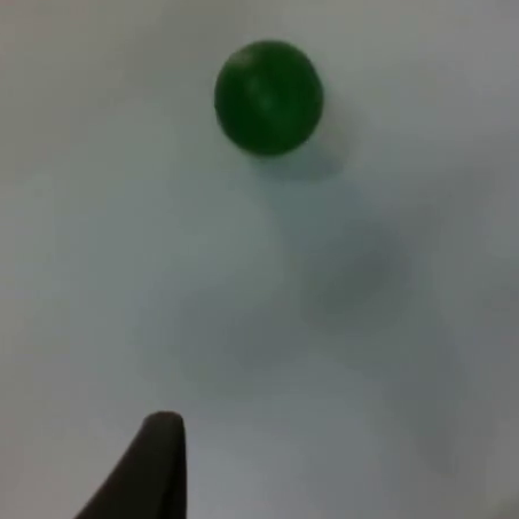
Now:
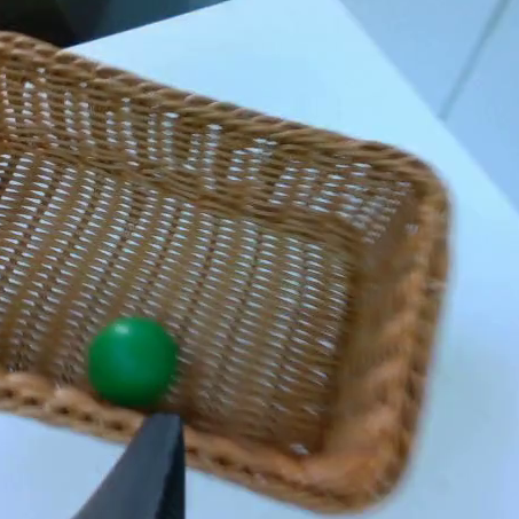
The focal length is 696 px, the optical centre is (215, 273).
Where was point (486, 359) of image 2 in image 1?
out of view
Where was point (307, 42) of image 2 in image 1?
out of view
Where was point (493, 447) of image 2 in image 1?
out of view
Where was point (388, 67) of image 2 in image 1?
out of view
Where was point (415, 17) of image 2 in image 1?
out of view
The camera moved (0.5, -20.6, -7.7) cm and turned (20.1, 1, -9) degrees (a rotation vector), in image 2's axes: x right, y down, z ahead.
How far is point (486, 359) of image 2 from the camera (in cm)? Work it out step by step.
Same point in image 1: out of view, so can't triangulate
Depth ≈ 51.0 cm
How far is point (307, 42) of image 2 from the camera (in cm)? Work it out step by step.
Same point in image 1: out of view, so can't triangulate
Depth ≈ 65.6 cm
